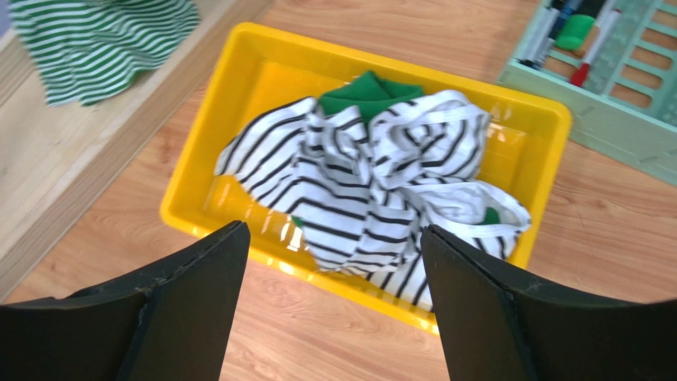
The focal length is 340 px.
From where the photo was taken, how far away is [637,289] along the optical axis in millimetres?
345

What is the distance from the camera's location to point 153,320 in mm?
74

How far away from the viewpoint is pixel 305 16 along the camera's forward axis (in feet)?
1.47

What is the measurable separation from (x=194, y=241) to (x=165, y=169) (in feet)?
0.35

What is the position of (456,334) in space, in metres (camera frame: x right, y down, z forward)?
(0.038, 0.045, 0.104)

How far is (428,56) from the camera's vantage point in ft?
1.36

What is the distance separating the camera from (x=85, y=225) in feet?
1.52

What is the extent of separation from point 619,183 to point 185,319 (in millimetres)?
440

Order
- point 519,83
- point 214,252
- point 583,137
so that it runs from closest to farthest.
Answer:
point 214,252, point 519,83, point 583,137

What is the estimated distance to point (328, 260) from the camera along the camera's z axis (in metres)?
0.31

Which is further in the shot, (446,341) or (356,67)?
(356,67)

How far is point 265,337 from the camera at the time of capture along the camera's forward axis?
0.40 metres

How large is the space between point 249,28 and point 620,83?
416mm

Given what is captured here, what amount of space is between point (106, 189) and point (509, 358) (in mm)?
526

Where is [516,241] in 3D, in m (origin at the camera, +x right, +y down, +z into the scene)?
(0.166, 0.047, 0.308)

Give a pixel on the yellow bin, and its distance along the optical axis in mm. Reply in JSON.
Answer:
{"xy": [262, 87], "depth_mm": 444}

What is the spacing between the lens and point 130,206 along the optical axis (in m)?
0.46

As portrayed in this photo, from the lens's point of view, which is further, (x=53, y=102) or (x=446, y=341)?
(x=53, y=102)
